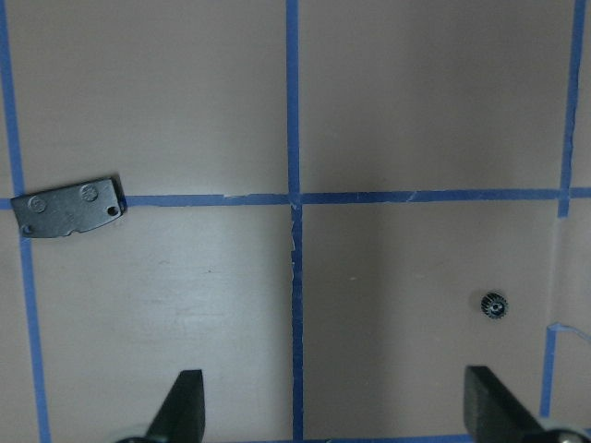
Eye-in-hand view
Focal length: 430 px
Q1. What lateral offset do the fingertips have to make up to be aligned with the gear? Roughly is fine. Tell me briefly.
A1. 17 cm right or so.

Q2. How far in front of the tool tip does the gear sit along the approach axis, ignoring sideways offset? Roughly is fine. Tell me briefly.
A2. Estimated 24 cm.

